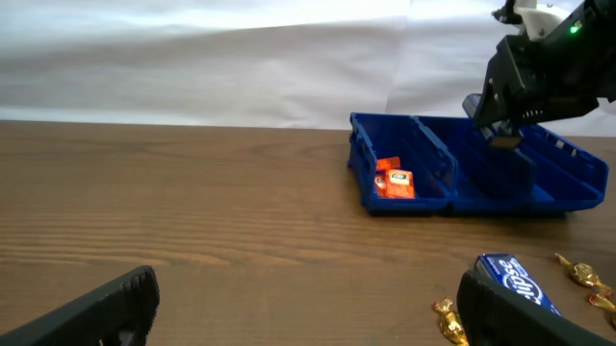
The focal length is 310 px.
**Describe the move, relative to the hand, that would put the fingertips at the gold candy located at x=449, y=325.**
Estimate: 12.1 cm to the right, 16.3 cm down and 11.9 cm forward.

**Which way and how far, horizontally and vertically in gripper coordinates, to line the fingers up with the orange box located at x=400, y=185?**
To line the gripper up with the orange box located at x=400, y=185 in its own frame, it should move 11.0 cm to the right and 12.1 cm down.

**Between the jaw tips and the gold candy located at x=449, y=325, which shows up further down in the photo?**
The gold candy located at x=449, y=325 is further down in the photo.

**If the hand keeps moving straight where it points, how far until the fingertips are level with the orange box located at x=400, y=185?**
Roughly 29.3 cm ahead of the tips.

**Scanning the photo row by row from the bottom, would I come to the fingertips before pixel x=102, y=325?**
No.

